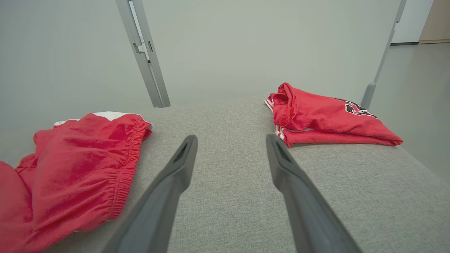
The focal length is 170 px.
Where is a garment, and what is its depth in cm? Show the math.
Position in the image: (316, 118)
Endpoints: (270, 109), (392, 145)
Size in pixels = √((392 − 270)² + (145 − 109)²) = 127 px
Real size ≈ 21.2 cm
Distance from the camera = focal length × real size / size in pixels = 170 × 21.2 / 127 = 28.4 cm
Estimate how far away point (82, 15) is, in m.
0.561
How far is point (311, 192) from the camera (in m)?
0.069
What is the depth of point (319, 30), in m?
0.659
